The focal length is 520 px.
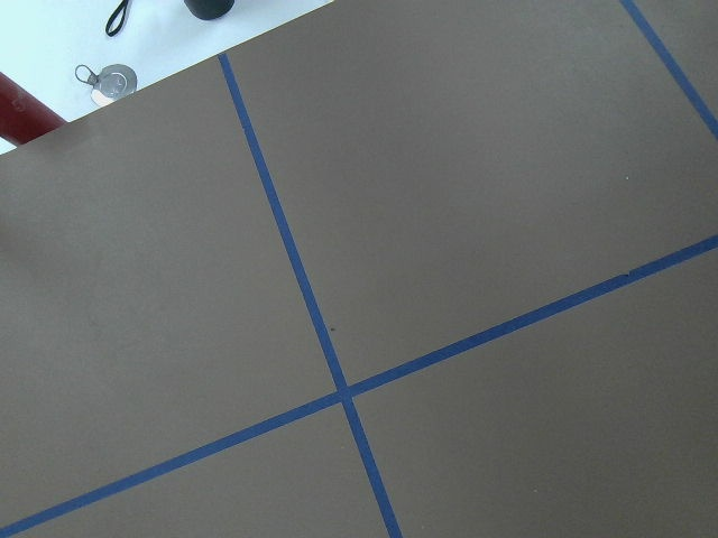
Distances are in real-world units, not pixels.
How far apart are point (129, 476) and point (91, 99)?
527mm

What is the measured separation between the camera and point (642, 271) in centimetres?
45.4

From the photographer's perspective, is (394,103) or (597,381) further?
(394,103)

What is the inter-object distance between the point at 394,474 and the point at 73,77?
2.304ft

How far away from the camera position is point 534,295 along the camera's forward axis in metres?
0.465

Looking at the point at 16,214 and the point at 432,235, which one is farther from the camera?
the point at 16,214

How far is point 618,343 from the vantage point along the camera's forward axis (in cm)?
44.3

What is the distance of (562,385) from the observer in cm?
44.3

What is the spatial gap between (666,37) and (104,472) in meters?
0.683

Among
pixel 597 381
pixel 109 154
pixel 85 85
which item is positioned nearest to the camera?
pixel 597 381

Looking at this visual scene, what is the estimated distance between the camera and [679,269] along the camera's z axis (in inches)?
17.68

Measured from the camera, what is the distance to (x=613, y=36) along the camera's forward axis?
51.2 centimetres

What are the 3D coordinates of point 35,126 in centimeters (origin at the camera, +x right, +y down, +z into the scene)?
(-39.5, -17.7, 63.3)

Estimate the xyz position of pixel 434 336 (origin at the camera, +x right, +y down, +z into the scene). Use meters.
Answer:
(0.068, 0.059, 0.471)

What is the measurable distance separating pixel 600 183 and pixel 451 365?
21.7cm

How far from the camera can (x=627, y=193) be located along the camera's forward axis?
0.472 metres

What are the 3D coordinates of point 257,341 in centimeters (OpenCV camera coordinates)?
(-9.7, 6.7, 49.8)

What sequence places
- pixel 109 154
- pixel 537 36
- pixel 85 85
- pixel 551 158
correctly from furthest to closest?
pixel 85 85 > pixel 109 154 > pixel 537 36 > pixel 551 158

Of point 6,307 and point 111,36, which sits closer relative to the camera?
point 6,307

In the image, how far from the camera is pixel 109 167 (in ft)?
1.891

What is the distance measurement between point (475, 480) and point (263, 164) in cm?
36.6

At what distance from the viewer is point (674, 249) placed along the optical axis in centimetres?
45.4

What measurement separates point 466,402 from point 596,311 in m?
0.139
